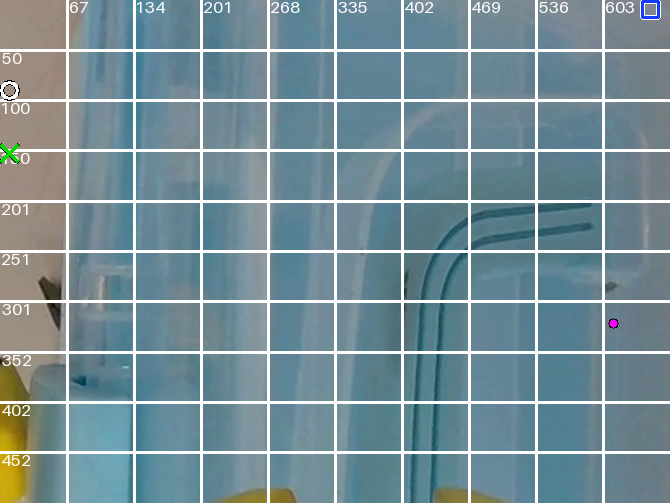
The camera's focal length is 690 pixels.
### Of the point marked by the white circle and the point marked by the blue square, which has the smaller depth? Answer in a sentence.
In the comparison between the point marked by the white circle and the point marked by the blue square, the closer to the camera is the point marked by the blue square.

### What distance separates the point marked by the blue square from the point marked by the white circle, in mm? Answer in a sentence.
The Euclidean distance from the point marked by the blue square to the point marked by the white circle measures 538 millimeters.

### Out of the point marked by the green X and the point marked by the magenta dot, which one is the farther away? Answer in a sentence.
When the point marked by the green X and the point marked by the magenta dot are compared by camera distance, the farther is the point marked by the green X.

